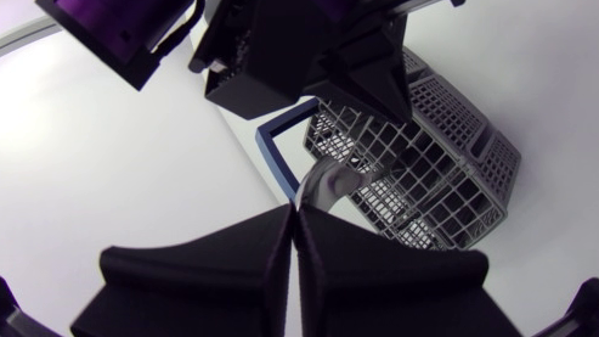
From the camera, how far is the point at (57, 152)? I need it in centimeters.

It's 59.3 cm away.

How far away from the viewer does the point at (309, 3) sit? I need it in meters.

Somewhere near 0.110 m.

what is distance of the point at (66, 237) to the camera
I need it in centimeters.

Around 51.4 cm.

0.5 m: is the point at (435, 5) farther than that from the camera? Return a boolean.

false

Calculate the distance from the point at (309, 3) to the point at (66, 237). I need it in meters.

I get 0.784 m.

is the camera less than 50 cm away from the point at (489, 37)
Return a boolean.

true

